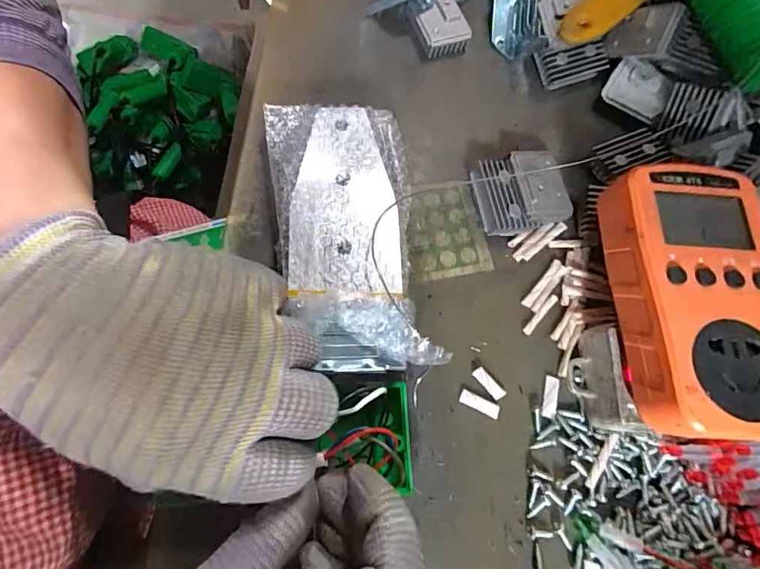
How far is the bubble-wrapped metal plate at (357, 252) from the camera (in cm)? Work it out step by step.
Edges: (333, 106), (392, 369)
Physical span ≈ 14.7 cm
Span in the image = sqrt((392 - 333)^2 + (369 - 106)^2) = 270 px
Focal length ≈ 440 px
Depth = focal length * physical span / span in the image = 440 * 14.7 / 270 = 24.0 cm
